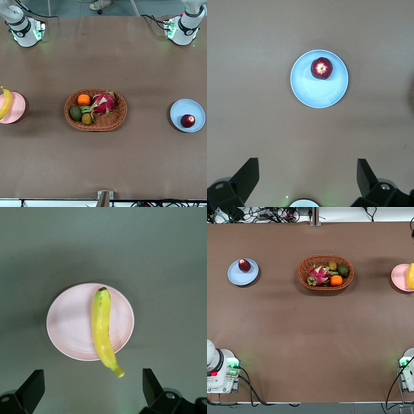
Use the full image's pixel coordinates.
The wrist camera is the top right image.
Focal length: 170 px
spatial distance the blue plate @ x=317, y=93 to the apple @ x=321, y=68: 4.7 inches
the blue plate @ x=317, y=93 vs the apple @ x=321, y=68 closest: the apple
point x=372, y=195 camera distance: 3.7 inches
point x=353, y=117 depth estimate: 24.2 inches
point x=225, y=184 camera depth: 4.3 inches
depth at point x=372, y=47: 22.3 inches
